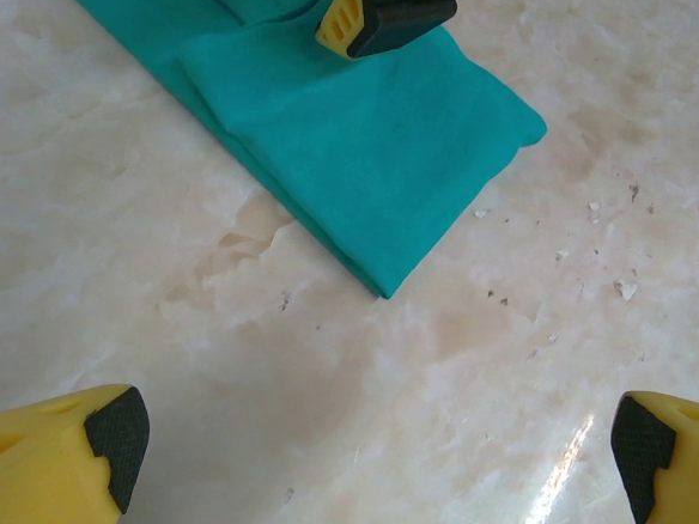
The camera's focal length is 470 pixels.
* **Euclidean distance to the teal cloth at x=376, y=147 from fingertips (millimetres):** 200
